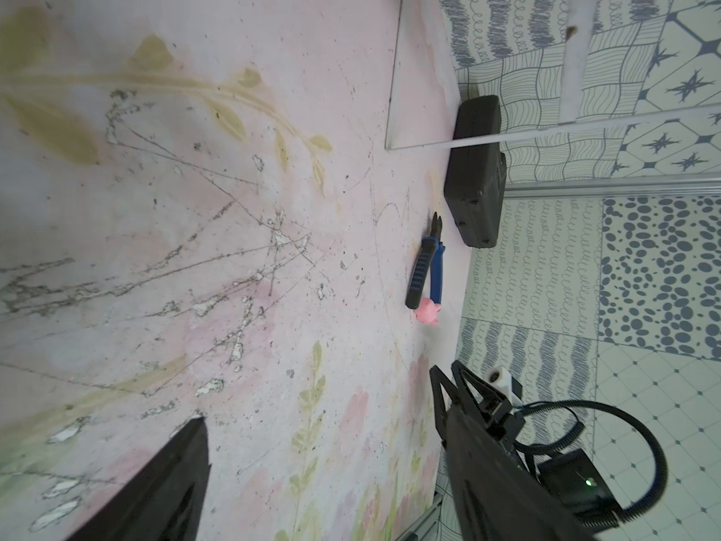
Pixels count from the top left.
How far is the spot at (339,279) from the spot at (130,295)? Measure in meters. Number only.
Answer:
0.173
Which is at a greater distance from the camera, the spot at (335,175) or the spot at (15,89)?
Answer:
spot at (335,175)
From the camera's point of view, is the spot at (130,295) or the spot at (200,299) farther away?
Answer:
spot at (200,299)
Determine the distance from the spot at (15,89) to the spot at (99,119). Measure in meters. Number only.
Answer:
0.024
Say which is more distant from the camera: the spot at (99,119) or the spot at (444,93).
Answer:
spot at (444,93)
need distance the spot at (200,299) to the spot at (444,93)
Measure in meters. Number only.
Answer:
0.493
Give me the range from the camera to the spot at (339,279). Measure in meters. Number only.
Answer:
0.279
